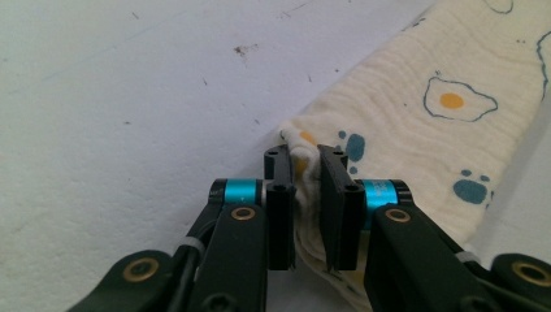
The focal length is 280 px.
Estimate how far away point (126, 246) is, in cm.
9.9
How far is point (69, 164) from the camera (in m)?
0.109
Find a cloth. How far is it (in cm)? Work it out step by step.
Pixel: (428, 113)
Endpoints: (369, 57), (487, 207)
Apparent span = √((487 - 369)² + (207 - 57)²) = 191 px
Physical span ≈ 8.3 cm
Depth = focal length · physical span / apparent span = 280 · 8.3 / 191 = 12.2 cm
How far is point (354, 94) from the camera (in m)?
0.119
